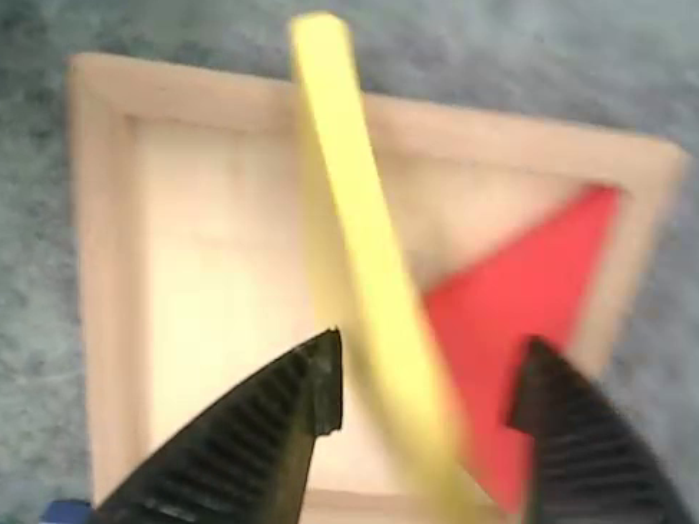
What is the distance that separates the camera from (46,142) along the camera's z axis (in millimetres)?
138

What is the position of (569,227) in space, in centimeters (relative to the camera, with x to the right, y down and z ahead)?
(4.7, -0.7, 13.7)

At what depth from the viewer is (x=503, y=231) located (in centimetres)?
14.4

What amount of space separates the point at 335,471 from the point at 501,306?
6.8cm

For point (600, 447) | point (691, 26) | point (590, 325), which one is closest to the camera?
point (600, 447)

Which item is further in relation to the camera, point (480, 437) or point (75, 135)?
point (480, 437)

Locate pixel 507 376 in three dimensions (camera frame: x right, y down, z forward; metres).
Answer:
(0.038, 0.028, 0.157)

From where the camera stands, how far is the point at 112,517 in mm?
83

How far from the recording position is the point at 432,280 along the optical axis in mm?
149

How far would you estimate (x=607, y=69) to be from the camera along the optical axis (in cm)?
13.0

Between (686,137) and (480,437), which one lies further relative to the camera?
(480,437)

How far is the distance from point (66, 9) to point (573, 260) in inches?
4.52

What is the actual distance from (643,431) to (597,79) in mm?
98

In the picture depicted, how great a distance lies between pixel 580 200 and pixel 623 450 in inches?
2.39

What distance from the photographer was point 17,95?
133 mm

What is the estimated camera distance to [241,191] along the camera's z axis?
0.470 ft

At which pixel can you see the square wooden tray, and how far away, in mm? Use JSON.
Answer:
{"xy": [96, 264], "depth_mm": 141}

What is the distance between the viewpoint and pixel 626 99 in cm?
13.3
